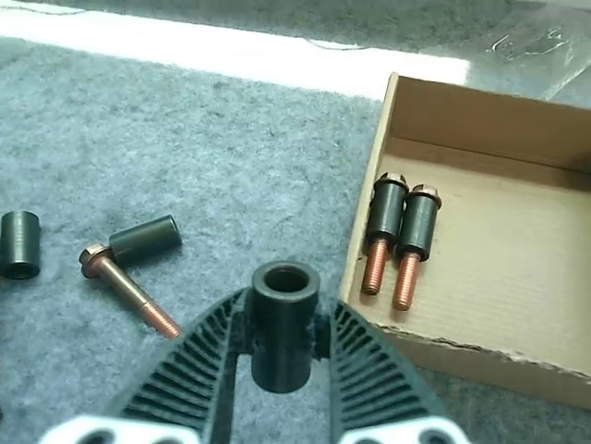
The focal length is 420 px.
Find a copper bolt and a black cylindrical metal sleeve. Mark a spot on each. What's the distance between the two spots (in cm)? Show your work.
Copper bolt: pixel (97, 263), depth ≈ 21.7 cm
Black cylindrical metal sleeve: pixel (290, 349), depth ≈ 11.5 cm
Offset in the image plane ≈ 10.5 cm
Depth offset = 21.7 − 11.5 = 10.2 cm
Distance = √(offset in the image plane² + depth offset²) = √(10.5² + 10.2²) = 14.6 cm
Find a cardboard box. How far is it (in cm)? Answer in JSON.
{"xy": [500, 314], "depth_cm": 21.9}
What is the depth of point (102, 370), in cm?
20.0
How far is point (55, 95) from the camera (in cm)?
30.1
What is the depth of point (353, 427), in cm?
7.9
